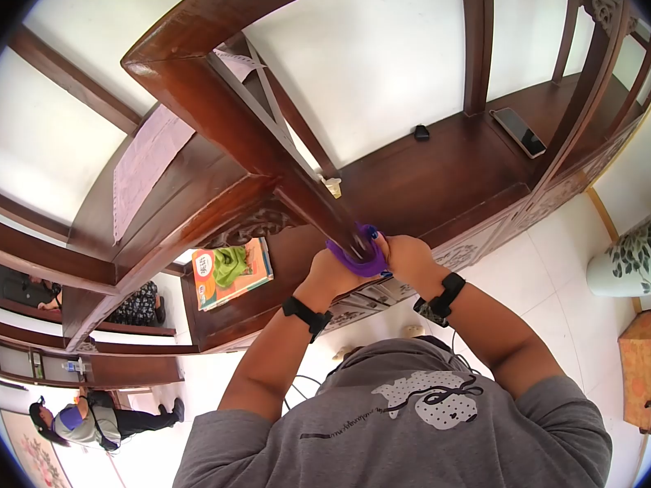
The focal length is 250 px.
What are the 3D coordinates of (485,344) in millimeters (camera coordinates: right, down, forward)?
(226, 143, 285)

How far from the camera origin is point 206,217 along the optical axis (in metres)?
0.153

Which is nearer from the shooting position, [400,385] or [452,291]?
[400,385]

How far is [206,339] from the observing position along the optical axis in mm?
641

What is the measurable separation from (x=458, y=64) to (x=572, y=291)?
143.4 centimetres

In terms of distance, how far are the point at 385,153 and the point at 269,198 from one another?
0.509m

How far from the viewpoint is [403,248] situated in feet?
1.282

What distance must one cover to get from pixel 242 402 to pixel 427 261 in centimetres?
34.1

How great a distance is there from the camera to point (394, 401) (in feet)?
0.796

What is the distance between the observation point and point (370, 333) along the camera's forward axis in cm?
134.6

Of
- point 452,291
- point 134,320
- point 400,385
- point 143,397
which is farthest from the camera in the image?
point 143,397

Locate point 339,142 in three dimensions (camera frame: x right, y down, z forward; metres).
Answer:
(0.031, -0.235, 0.549)

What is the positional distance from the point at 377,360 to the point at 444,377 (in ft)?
0.491

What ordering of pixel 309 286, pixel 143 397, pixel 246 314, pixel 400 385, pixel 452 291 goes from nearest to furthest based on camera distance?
1. pixel 400 385
2. pixel 452 291
3. pixel 309 286
4. pixel 246 314
5. pixel 143 397

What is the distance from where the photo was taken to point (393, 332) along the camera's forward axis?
1227mm

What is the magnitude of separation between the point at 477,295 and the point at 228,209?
352 mm

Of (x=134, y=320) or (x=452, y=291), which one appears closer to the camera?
(x=452, y=291)

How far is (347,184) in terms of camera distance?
62.0cm

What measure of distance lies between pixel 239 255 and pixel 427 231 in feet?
1.482

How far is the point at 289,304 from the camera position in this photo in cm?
38.0

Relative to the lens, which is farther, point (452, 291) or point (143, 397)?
point (143, 397)

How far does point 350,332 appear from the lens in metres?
1.430

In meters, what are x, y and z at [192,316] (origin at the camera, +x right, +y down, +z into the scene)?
(-0.419, 0.224, 0.689)
